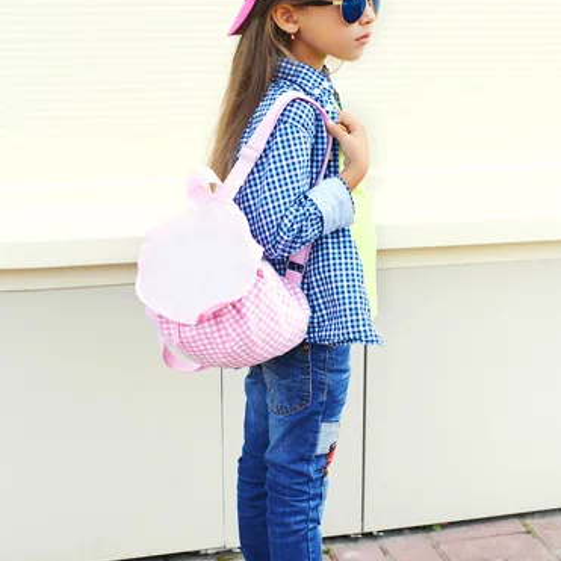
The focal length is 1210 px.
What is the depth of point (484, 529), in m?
3.777
